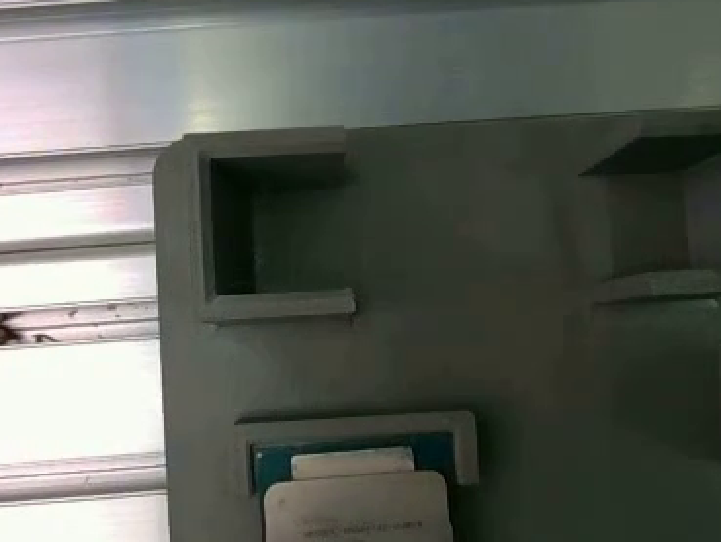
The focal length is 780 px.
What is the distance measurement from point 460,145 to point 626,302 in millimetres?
57

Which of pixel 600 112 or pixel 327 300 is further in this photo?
pixel 600 112

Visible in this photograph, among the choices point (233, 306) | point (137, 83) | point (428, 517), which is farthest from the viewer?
point (137, 83)

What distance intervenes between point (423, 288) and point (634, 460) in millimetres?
69

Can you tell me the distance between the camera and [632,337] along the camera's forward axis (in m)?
0.196

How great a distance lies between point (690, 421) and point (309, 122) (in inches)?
4.86

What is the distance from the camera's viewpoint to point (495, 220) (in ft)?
0.645

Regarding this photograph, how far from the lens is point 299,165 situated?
6.67 inches

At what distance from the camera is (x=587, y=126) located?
0.200 metres

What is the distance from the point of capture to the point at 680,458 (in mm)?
195

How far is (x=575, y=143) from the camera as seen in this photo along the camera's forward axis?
0.653 ft

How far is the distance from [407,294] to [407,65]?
0.198 ft

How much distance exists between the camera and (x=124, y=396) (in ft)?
0.641

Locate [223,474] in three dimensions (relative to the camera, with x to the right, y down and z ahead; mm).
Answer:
(-34, 50, 188)

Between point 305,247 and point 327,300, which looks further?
point 305,247

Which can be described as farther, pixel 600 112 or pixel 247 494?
pixel 600 112

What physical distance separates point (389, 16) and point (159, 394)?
0.115m

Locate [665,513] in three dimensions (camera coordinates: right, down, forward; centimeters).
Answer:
(7.7, 6.1, 19.4)

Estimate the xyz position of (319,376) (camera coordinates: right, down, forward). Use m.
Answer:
(-0.010, 0.026, 0.192)

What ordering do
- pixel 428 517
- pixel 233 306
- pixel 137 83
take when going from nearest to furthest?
1. pixel 233 306
2. pixel 428 517
3. pixel 137 83

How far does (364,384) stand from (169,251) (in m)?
0.059

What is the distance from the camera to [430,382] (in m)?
0.193

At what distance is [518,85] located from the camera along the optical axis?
205 millimetres
